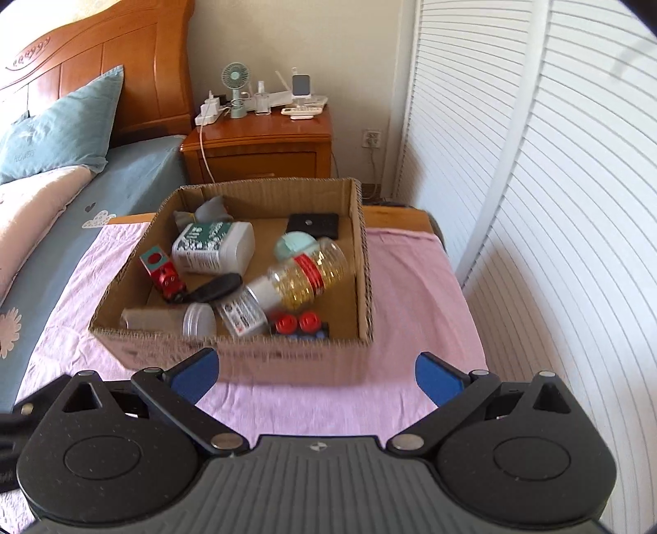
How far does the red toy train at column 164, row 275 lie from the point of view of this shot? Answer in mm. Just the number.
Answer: 286
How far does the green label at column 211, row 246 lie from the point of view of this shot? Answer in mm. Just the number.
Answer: 313
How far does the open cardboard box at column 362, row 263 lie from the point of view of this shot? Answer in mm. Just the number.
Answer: 272
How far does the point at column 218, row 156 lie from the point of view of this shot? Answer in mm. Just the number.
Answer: 857
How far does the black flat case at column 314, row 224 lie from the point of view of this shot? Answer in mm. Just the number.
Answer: 398
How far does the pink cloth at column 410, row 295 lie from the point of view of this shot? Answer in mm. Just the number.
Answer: 344
